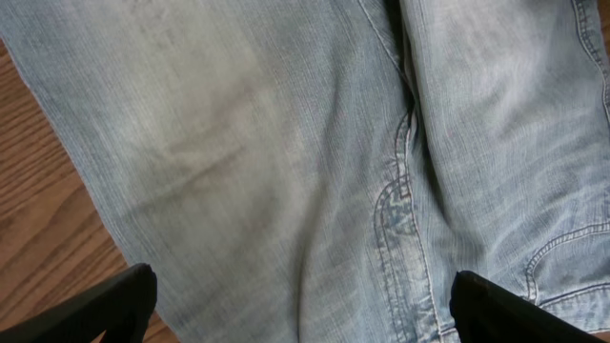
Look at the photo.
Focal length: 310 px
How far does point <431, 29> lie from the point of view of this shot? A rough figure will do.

0.23 m.

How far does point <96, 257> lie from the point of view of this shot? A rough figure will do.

0.22 m.

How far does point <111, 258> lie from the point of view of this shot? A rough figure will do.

0.22 m.

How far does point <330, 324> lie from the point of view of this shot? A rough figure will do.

0.25 m.

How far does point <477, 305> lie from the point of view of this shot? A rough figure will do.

0.08 m.

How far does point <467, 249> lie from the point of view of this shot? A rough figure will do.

0.26 m.

